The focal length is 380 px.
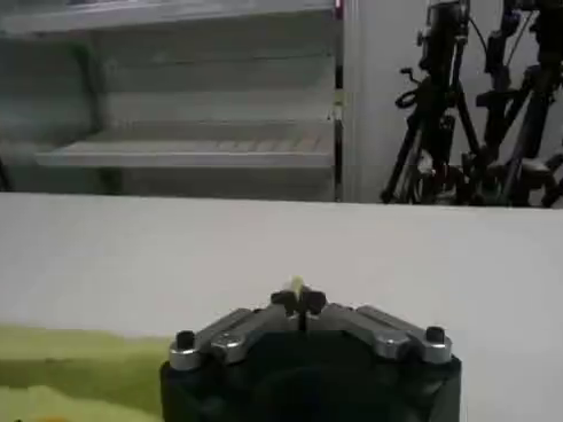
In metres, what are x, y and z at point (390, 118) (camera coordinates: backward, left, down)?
(-1.310, -0.377, -0.318)

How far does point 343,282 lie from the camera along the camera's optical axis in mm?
355

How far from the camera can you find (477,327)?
0.290 m

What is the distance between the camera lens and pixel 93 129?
141.8cm

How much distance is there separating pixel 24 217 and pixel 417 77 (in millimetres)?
1151

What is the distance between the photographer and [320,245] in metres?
0.420

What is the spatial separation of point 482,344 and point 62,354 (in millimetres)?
314

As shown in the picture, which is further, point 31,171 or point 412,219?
point 31,171

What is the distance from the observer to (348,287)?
34.7 centimetres

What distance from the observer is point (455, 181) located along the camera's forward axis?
3.262 feet

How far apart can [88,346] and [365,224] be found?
1.034 feet

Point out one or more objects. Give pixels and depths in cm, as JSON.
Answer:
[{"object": "shirt", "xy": [22, 368], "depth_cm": 27.9}]

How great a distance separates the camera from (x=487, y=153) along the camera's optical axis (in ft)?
3.207

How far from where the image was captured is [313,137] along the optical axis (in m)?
1.127

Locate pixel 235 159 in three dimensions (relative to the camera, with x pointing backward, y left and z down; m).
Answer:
(-1.012, 0.121, -0.134)

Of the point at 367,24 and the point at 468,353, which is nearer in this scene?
the point at 468,353

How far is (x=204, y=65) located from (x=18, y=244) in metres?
0.986

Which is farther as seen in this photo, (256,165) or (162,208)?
(256,165)
